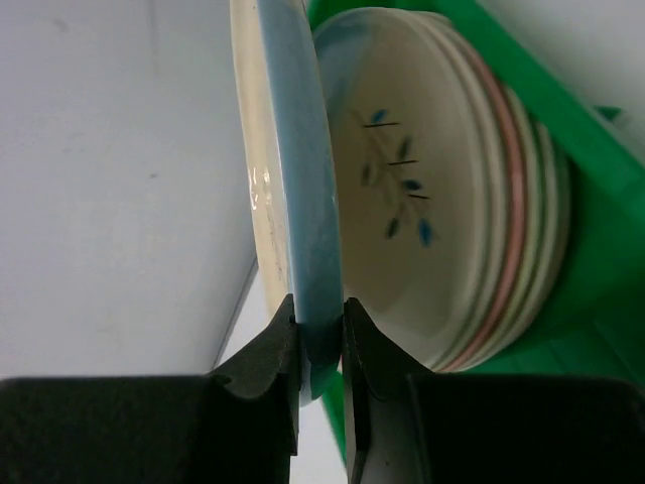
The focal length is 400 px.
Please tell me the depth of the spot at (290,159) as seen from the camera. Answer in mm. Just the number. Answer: 102
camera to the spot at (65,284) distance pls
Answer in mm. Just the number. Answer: 548
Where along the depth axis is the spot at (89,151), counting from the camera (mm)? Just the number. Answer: 399
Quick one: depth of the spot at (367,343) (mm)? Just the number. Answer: 97
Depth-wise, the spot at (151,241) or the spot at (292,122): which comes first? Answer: spot at (292,122)
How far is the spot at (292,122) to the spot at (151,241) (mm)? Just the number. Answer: 499
